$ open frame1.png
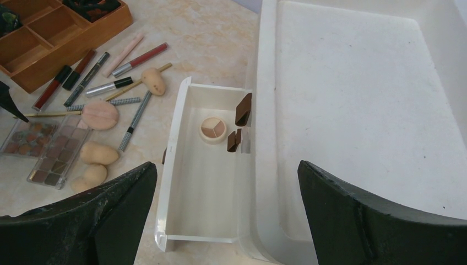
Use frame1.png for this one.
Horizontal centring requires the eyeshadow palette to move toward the right.
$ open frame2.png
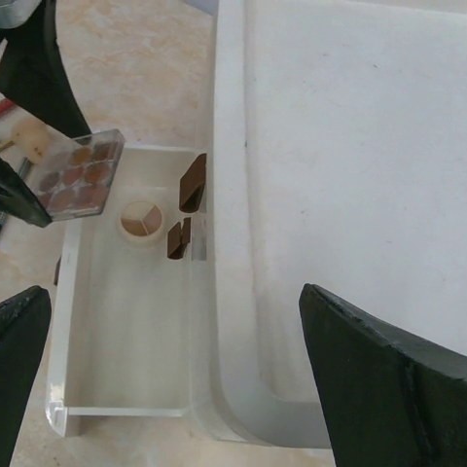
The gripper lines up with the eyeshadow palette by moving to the left.
